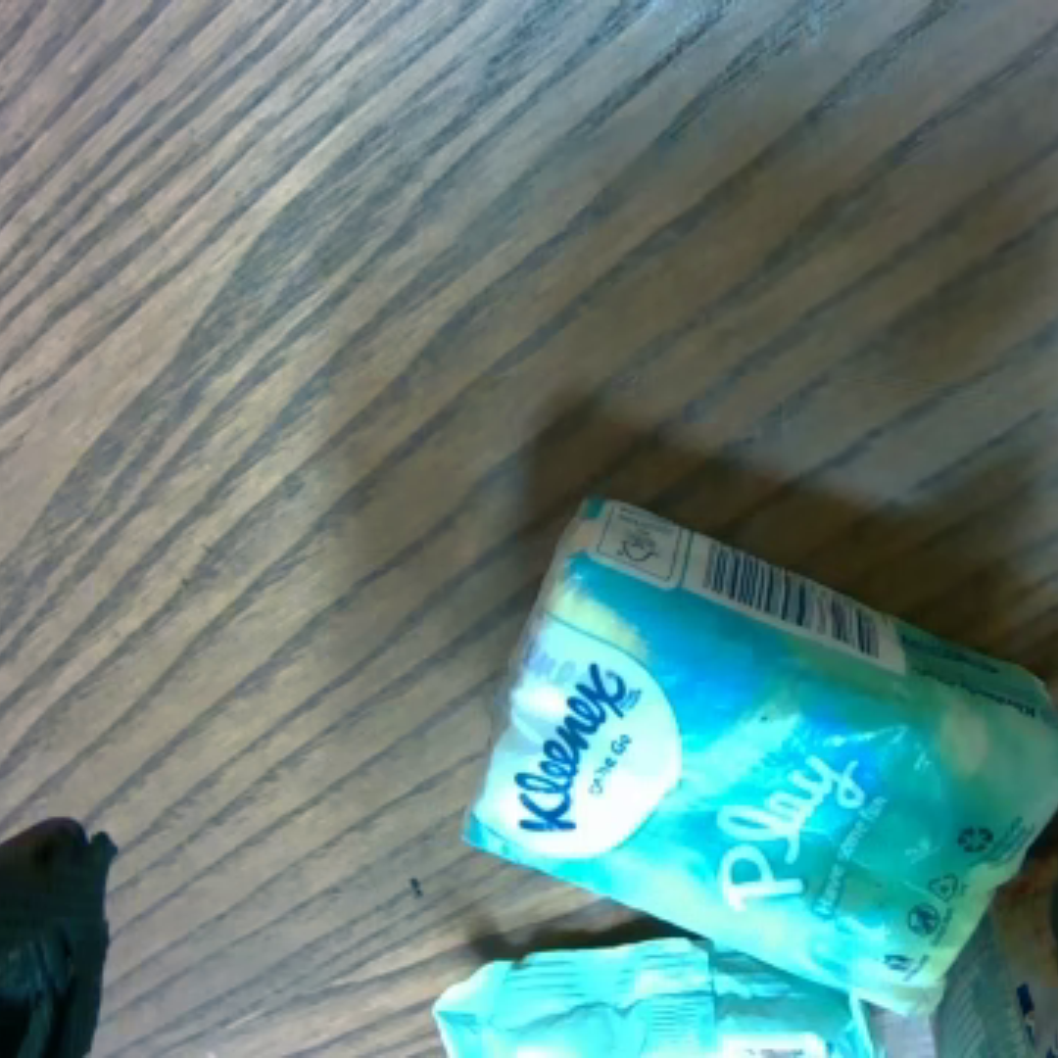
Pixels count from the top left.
### the mint-green crinkled plastic packet @ (x=777, y=768) how wide
(in millimetres)
~74 mm

